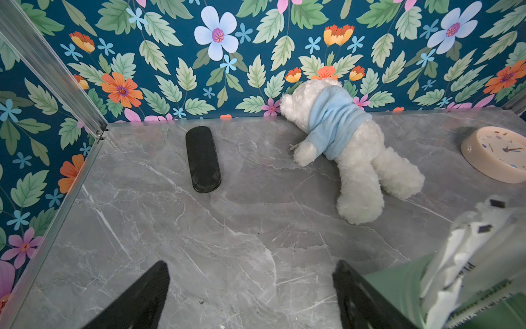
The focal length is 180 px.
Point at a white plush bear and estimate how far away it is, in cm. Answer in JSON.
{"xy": [340, 128], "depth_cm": 34.1}
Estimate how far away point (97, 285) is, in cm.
28.9
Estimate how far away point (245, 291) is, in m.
0.285
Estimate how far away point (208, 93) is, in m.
0.456
